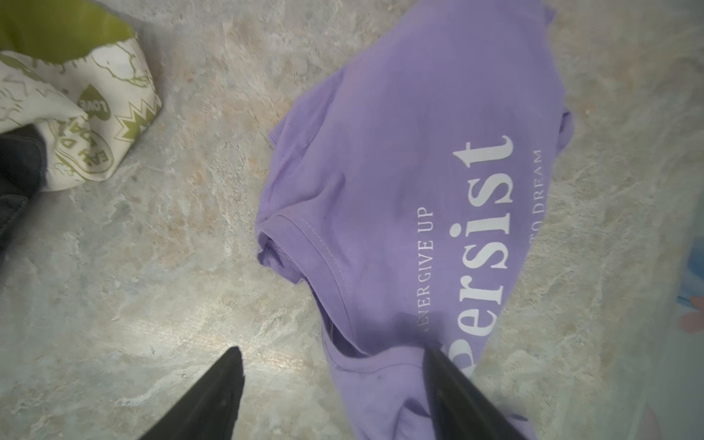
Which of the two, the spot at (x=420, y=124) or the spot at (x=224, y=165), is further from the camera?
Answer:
The spot at (x=224, y=165)
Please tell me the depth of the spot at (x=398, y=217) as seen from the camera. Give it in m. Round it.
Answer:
0.18 m
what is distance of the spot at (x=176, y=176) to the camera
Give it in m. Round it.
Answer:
0.22 m
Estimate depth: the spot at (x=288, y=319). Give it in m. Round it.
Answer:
0.23 m
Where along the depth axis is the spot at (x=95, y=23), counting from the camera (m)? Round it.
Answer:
0.20 m
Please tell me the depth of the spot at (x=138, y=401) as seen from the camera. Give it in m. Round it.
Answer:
0.22 m
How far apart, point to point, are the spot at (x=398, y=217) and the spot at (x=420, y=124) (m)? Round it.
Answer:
0.06 m
